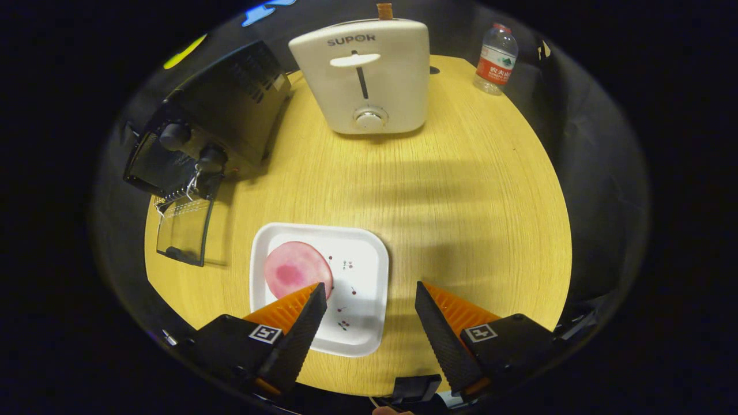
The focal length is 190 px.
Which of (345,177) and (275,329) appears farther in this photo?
(345,177)

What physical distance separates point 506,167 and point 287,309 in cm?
26.9

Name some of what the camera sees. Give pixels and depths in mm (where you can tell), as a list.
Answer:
- toaster oven [222, 124]
- white pop-up toaster [366, 75]: 130 mm
- food [297, 271]: 166 mm
- bench [473, 190]: 177 mm
- white square plate [360, 271]: 168 mm
- water bottle [496, 57]

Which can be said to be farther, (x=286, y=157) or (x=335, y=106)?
(x=286, y=157)

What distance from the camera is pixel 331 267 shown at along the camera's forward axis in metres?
0.172

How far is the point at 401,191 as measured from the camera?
18.8 cm

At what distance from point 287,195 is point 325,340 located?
0.198 m

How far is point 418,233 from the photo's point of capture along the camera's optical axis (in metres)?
0.172

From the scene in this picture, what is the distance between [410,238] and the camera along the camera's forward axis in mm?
171

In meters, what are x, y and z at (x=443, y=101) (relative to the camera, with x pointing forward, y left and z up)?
(0.228, -0.109, 0.195)

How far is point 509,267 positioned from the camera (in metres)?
0.145

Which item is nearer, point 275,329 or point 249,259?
point 275,329

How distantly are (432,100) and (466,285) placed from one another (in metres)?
0.292

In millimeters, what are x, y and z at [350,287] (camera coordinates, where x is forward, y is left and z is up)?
(163, 23, -85)

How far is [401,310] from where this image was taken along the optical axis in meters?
0.149

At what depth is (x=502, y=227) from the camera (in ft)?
0.524

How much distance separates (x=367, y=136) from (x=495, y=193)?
0.563 ft

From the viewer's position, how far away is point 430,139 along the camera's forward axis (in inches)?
8.06
